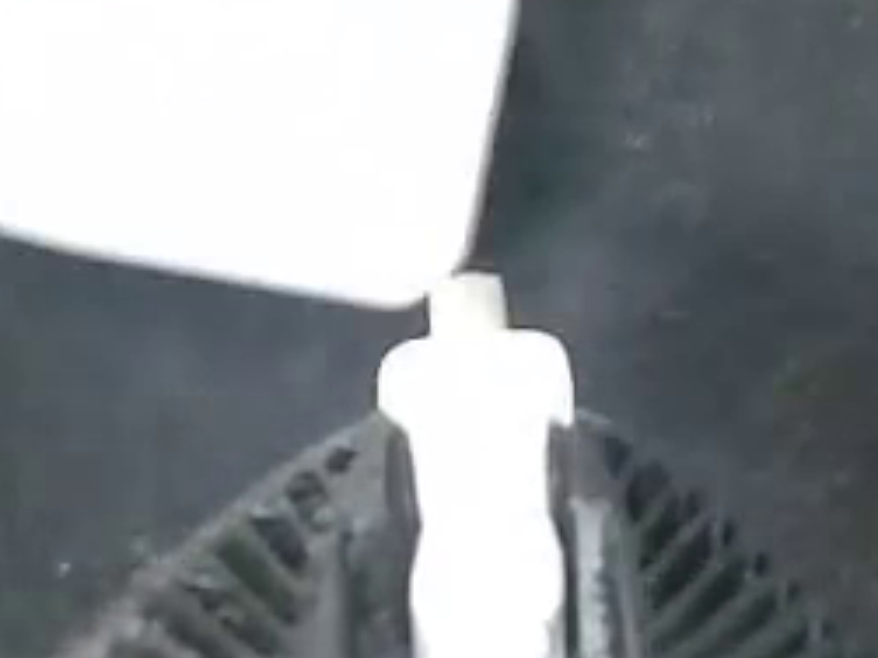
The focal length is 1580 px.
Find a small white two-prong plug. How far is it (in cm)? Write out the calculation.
Pixel: (473, 596)
Opposite edges: (411, 588), (564, 588)
Size in pixels = 564 - 411 = 153 px
Actual size: about 1.2 cm
Distance from the camera = focal length * actual size / size in pixels = 1580 * 1.2 / 153 = 12.4 cm
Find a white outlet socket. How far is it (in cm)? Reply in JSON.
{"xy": [183, 89], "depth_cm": 13.3}
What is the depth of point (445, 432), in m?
0.126
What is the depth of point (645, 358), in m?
0.158
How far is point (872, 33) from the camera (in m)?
0.154
